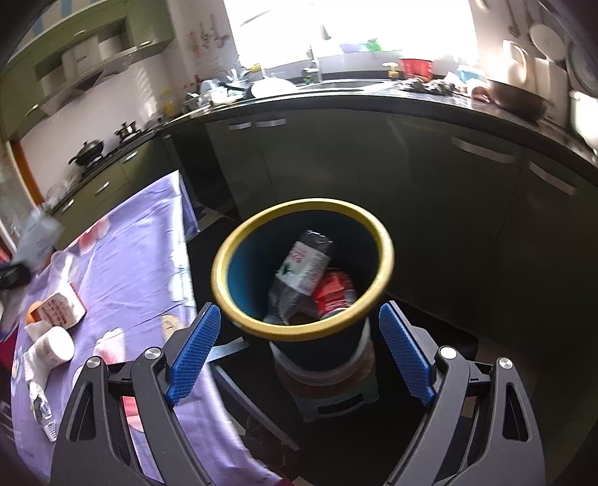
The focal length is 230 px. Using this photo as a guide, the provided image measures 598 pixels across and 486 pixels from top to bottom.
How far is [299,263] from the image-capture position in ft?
1.155

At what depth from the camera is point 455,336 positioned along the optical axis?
2.236ft

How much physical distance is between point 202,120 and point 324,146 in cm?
70.7

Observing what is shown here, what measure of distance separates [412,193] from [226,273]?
47.5 cm

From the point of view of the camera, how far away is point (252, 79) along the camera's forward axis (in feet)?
4.016

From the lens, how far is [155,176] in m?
1.589

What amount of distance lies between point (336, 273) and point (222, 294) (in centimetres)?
19.4

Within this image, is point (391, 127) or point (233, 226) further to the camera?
point (233, 226)

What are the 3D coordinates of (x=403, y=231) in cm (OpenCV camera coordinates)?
(31.1, -4.5, 61.5)

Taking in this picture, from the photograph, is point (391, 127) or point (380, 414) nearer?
point (391, 127)

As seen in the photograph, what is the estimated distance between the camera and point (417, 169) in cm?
46.5

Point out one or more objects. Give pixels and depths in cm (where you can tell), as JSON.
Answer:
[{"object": "purple cloth", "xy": [123, 254], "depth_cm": 30.1}, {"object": "crushed clear bottle", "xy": [303, 269]}, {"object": "small stool", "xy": [333, 396], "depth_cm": 44.9}, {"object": "red can", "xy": [335, 292], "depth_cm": 34.8}, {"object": "small wrapper", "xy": [40, 411]}, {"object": "dark kitchen counter", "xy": [374, 101], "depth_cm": 42.3}]

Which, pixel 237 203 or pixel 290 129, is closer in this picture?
pixel 290 129

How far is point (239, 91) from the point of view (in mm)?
932

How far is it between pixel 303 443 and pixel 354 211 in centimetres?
76.6

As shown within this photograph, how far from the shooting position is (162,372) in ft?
0.206

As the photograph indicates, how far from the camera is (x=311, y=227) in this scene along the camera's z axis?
38.2 cm

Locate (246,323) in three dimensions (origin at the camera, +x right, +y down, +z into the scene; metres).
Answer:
(-0.052, 0.081, 0.228)
